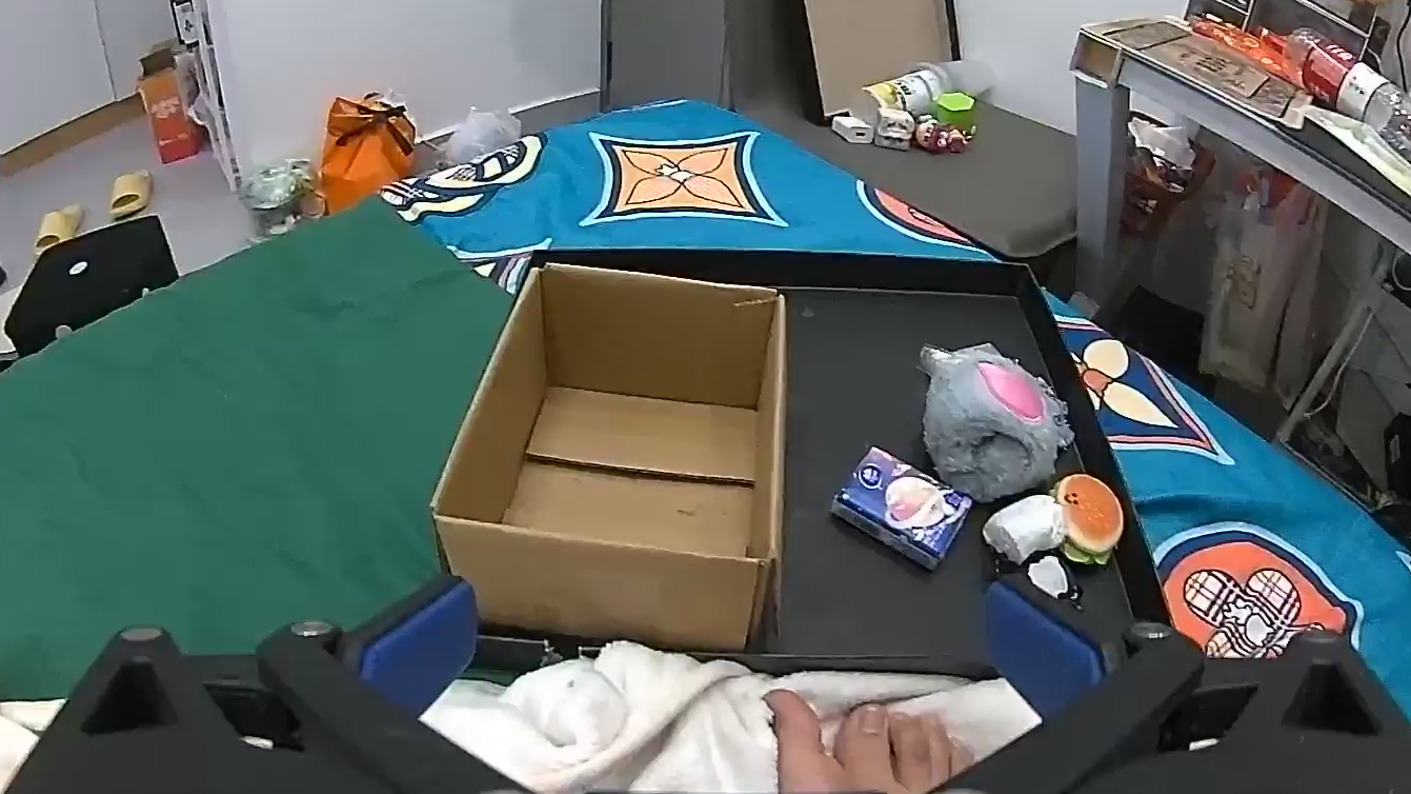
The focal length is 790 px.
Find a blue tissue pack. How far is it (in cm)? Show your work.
Location: (887, 497)
Opposite edges: (848, 477), (956, 536)
Size in pixels = √((956 - 848)² + (536 - 477)²) = 123 px
Actual size ≈ 7.4 cm
Depth = focal length · actual size / size in pixels = 790 · 7.4 / 123 = 47.5 cm
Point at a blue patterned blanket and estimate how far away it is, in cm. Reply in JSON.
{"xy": [1261, 554], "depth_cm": 46.1}
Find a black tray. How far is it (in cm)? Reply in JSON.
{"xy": [863, 316], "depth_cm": 61.5}
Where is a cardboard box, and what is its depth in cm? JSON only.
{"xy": [612, 482], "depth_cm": 46.8}
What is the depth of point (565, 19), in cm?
173.4
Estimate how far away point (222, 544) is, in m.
0.42
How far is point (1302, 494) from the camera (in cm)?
50.0
